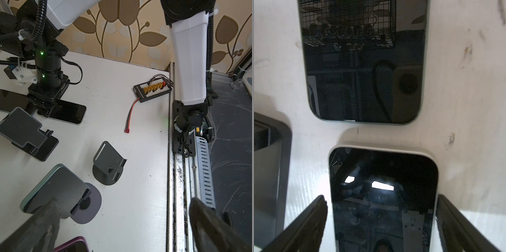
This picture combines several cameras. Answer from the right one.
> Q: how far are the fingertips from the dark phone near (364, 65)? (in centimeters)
approx. 8.3 centimeters
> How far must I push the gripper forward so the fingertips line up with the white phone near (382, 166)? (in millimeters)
approx. 6 millimeters
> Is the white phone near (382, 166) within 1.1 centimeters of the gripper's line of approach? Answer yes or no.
no
